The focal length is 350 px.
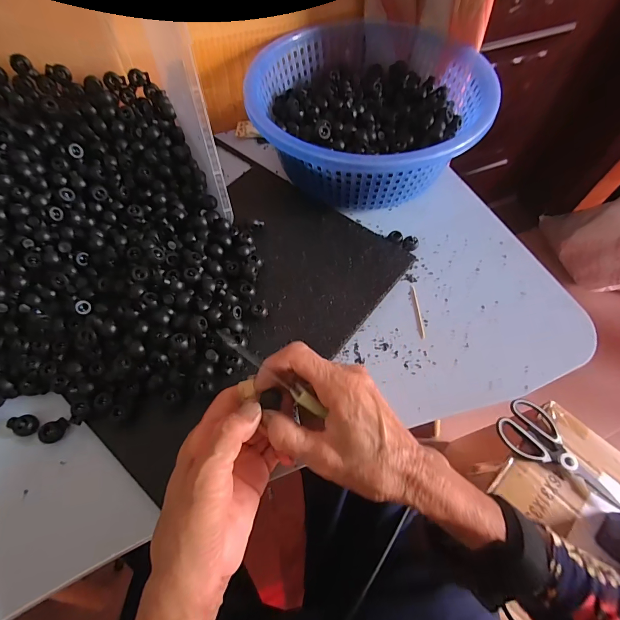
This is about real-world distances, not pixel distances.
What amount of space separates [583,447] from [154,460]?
2.008ft

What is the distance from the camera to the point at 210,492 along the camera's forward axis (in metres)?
0.211

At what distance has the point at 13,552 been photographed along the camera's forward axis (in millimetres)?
262

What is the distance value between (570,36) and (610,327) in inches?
37.98

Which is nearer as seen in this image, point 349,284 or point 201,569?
point 201,569

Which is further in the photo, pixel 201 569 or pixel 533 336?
pixel 533 336

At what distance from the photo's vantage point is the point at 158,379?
1.012 ft

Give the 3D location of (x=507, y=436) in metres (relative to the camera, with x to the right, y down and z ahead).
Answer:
(0.304, 0.195, 0.538)

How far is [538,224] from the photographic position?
1.387 m

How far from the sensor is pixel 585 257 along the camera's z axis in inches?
47.56

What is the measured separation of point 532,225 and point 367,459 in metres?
1.479

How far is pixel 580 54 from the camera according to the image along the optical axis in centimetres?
94.6

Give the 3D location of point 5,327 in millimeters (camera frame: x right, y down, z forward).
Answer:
(-291, 17, 334)

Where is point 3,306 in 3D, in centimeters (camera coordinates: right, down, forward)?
(-29.5, -0.3, 33.6)

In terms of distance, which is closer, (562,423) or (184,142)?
(184,142)

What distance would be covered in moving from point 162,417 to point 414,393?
226 millimetres

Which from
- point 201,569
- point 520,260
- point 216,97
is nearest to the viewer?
point 201,569

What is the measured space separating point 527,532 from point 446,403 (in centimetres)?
11.5

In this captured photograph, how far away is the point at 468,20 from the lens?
402mm

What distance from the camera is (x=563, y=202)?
1266 mm

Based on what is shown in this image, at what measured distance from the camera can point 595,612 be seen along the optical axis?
0.205 m

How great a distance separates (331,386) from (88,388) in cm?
22.3

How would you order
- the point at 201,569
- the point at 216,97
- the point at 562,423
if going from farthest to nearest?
the point at 562,423 → the point at 216,97 → the point at 201,569
